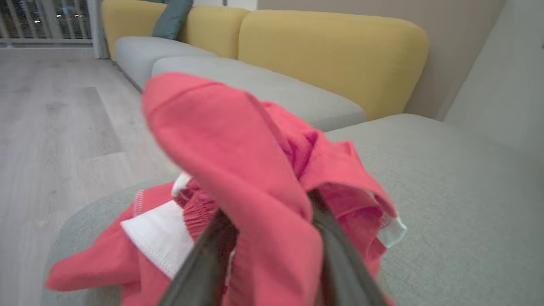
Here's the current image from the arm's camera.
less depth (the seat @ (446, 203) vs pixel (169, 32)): seat @ (446, 203)
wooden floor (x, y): (51, 127)
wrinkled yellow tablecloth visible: 0
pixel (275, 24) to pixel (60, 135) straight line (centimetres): 133.6
